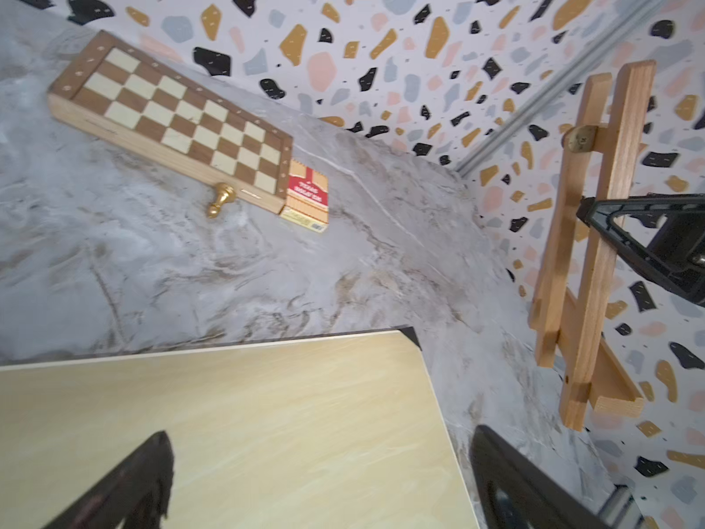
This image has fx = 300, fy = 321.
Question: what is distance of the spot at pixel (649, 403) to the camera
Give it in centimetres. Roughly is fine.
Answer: around 60 cm

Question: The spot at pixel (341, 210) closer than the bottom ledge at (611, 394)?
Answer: nope

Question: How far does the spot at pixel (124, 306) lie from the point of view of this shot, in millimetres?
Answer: around 232 mm

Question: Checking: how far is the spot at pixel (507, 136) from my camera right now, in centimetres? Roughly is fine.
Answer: around 79 cm

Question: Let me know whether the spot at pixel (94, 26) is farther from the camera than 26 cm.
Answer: yep

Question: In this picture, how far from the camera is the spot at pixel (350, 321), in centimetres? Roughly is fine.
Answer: around 38 cm

